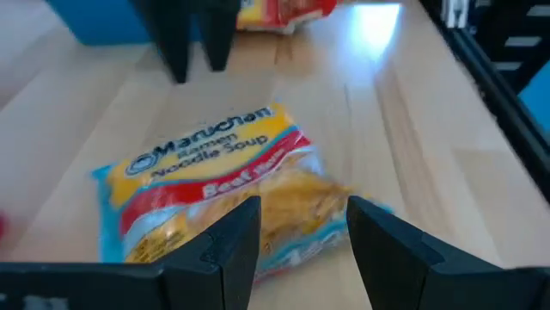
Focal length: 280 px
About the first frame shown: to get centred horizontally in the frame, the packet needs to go right.
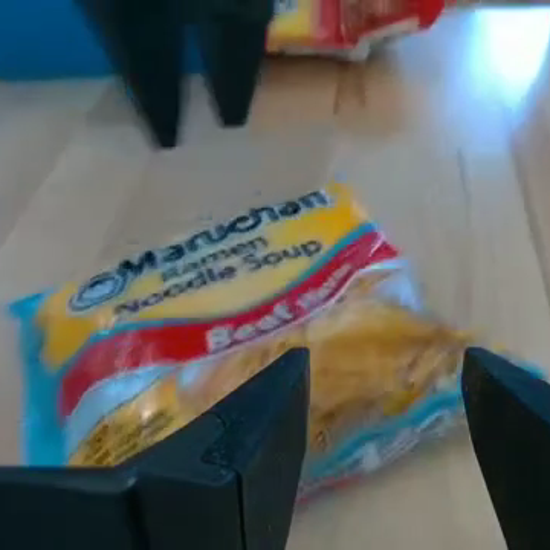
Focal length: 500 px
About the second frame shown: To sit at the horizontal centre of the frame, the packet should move right.
